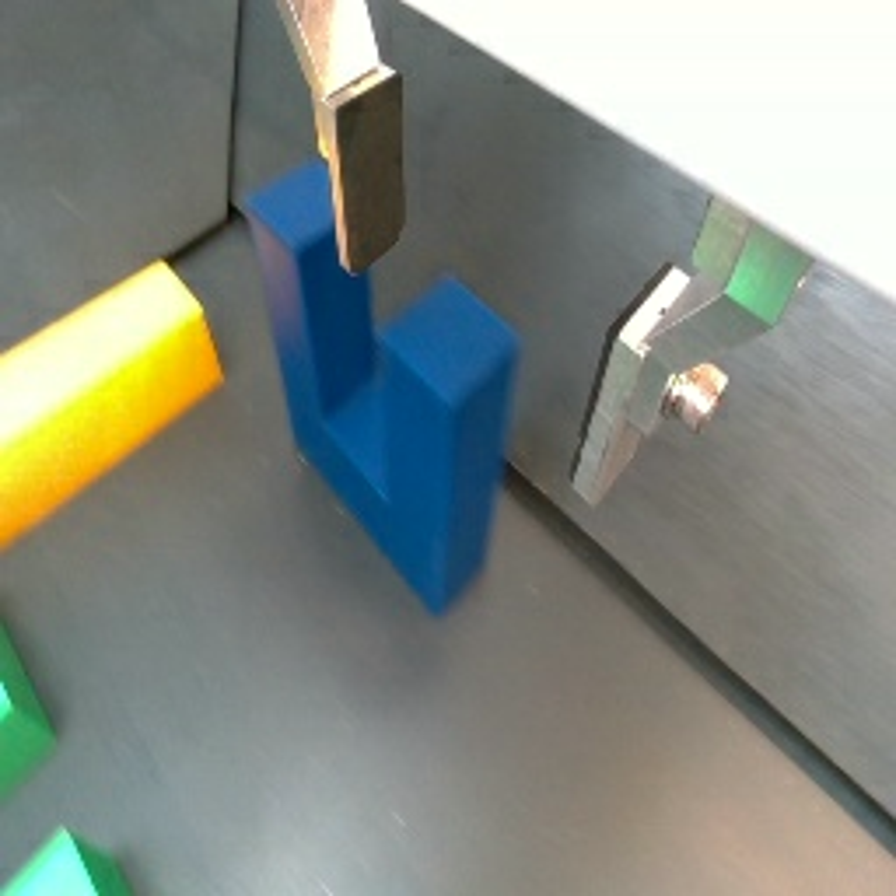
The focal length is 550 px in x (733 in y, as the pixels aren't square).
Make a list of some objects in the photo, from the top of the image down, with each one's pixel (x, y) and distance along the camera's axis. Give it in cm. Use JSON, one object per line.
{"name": "green block", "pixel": [768, 271], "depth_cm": 8.8}
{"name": "yellow block", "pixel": [78, 397], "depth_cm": 22.9}
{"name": "blue U-shaped block", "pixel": [407, 421], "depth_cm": 16.8}

